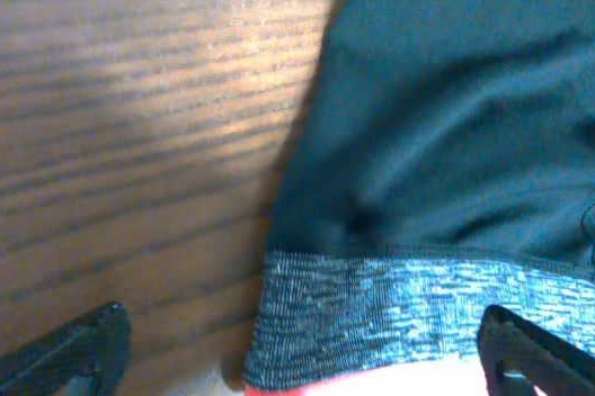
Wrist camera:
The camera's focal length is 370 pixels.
(1) I want to know the distance between the gripper fingertips and the rough-knit grey waistband seen at (x=361, y=313). I need it in cm. Format: JSON
Solution: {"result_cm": 3.7}
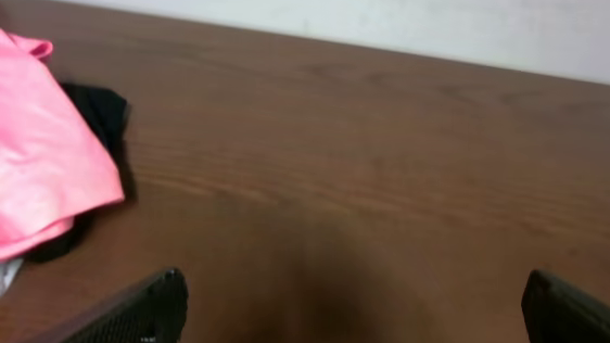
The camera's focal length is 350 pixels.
(2) I want to know the distance between the gripper fingertips and the black cloth seen at (x=102, y=106). I need it in cm. Format: JSON
Solution: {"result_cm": 35.6}
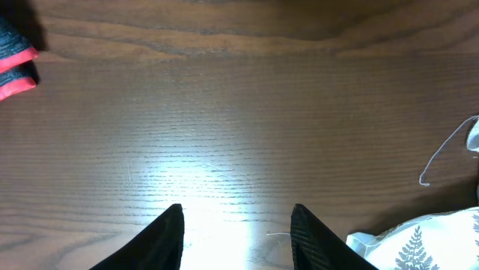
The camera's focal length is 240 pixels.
(3) I want to know the distance between the gripper fingertips and the leaf-print cloth seen at (x=431, y=243). I need it in cm. Format: JSON
Solution: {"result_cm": 25.6}
